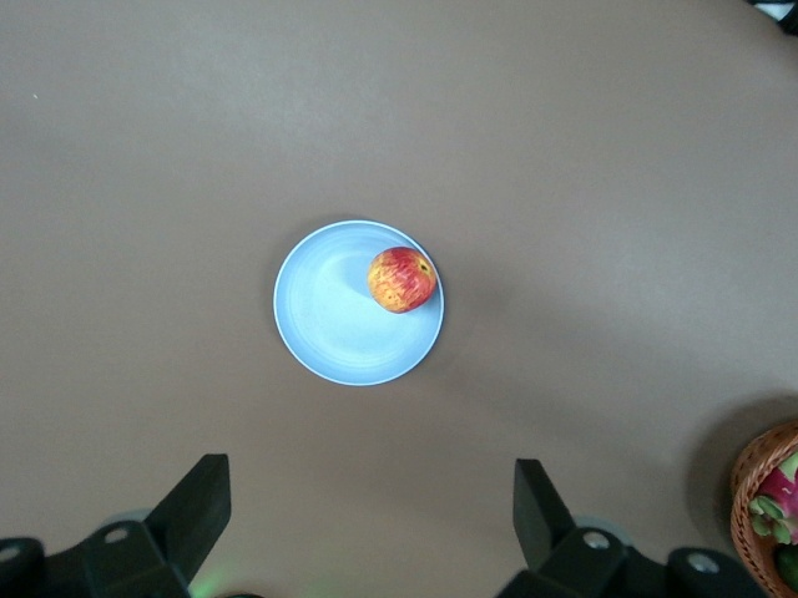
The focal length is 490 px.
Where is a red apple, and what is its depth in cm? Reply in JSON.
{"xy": [403, 278], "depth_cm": 51.0}
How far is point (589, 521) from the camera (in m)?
0.667
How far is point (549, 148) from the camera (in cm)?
55.8
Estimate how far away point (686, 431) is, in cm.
63.8
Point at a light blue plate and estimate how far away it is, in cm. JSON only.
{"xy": [327, 327], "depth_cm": 59.3}
